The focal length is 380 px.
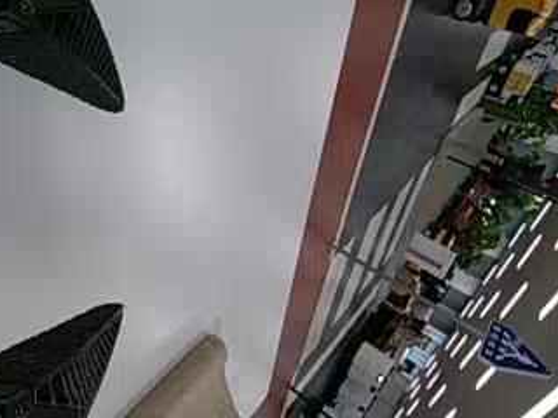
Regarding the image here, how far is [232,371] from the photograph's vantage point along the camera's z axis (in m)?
0.706

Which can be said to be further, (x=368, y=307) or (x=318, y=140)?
(x=368, y=307)

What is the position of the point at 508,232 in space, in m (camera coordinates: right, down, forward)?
(5.592, 0.576, 9.235)

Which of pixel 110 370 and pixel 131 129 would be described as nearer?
pixel 131 129

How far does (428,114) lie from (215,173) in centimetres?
447.1

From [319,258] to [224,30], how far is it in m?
3.440

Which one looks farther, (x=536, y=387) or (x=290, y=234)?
(x=536, y=387)

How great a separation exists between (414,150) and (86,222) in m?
4.712

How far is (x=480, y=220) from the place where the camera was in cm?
892.5

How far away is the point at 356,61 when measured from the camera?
2.366m

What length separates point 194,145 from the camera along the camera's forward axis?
0.335 m

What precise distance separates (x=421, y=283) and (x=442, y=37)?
533.0 centimetres

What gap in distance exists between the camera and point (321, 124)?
51.7cm

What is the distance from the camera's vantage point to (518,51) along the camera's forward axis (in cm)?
724.9

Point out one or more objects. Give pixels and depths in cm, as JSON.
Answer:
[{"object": "blue sign", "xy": [506, 347], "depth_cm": 292.9}]

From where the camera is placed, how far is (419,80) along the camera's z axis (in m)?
3.548

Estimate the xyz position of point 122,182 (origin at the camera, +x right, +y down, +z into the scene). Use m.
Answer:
(-0.121, -0.021, 0.290)

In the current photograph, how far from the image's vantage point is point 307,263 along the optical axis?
11.304 feet
